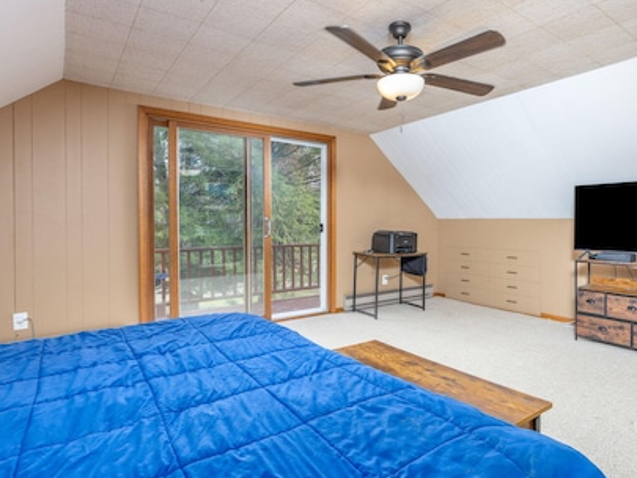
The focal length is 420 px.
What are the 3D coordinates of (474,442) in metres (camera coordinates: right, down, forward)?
(0.40, 0.52, 1.04)

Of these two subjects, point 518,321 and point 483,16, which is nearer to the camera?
point 483,16

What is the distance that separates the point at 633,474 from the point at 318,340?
2.74 m

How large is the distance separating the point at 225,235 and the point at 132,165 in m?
1.05

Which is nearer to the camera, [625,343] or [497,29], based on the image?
[497,29]

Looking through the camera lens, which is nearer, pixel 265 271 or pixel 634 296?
pixel 634 296

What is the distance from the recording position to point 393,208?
5.79 m

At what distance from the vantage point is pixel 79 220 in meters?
4.01

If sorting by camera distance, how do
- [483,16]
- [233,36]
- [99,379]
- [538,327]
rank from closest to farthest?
[99,379] → [483,16] → [233,36] → [538,327]

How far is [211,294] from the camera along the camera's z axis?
15.1 feet

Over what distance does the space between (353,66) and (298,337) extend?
2088 mm

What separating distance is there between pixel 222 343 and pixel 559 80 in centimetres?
324

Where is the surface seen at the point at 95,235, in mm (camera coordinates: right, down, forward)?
(-1897, -42, 4063)

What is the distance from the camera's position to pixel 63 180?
392cm

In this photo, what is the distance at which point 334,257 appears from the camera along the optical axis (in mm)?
5258

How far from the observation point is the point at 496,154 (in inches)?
175

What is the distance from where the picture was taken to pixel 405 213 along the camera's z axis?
233 inches

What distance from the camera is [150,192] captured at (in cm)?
424

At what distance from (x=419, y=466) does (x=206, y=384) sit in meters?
0.82

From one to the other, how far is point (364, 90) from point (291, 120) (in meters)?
1.37

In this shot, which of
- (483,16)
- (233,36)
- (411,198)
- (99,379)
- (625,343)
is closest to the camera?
(99,379)

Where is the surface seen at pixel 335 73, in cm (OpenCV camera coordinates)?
(16, -130, 331)

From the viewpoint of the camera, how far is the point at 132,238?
4.21m
